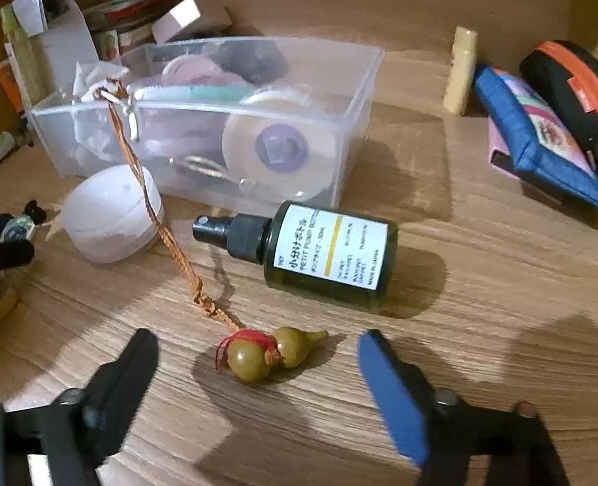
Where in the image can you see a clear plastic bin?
(212,120)

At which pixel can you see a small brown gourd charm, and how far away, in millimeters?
[269, 355], 111 millimeters

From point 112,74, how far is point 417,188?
0.813 feet

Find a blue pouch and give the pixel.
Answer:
[542,142]

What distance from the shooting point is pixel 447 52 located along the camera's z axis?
0.285 metres

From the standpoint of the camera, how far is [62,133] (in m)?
0.178

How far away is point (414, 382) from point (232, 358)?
0.221ft

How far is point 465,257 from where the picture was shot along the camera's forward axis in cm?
16.5

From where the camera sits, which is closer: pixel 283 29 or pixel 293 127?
pixel 293 127

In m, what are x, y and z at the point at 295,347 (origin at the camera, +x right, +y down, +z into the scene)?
(-0.001, 0.040, 0.114)

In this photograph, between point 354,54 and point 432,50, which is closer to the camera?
point 354,54

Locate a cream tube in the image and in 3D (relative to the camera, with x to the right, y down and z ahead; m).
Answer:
[459,70], at (0.175, -0.180, 0.257)

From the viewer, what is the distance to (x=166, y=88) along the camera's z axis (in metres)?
0.156

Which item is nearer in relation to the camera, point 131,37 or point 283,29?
point 131,37

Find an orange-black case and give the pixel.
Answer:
(577, 97)

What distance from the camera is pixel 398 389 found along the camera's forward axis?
0.256 feet

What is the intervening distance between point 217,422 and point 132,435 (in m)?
0.038

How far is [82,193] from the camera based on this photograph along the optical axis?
0.159m

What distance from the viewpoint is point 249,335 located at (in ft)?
0.377

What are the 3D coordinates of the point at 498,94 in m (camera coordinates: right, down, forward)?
(0.187, -0.135, 0.216)

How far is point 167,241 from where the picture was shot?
0.161m

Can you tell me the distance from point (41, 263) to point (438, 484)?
23.8 cm

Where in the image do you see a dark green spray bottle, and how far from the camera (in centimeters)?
[312, 250], 12.0 centimeters
